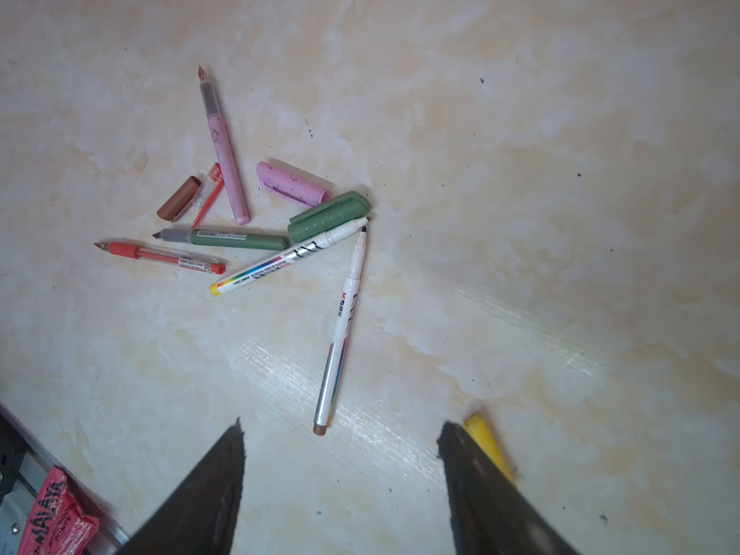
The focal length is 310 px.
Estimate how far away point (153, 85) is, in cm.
27.0
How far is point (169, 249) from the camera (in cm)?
26.0
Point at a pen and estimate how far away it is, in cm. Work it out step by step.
Pixel: (352, 284)
Edges: (318, 435), (363, 226)
Apparent size = sqrt((363 - 318)^2 + (435 - 226)^2) = 214 px
True size ≈ 13.3 cm
Distance from the camera = focal length * true size / apparent size = 310 * 13.3 / 214 = 19.3 cm
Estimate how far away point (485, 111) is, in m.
0.19
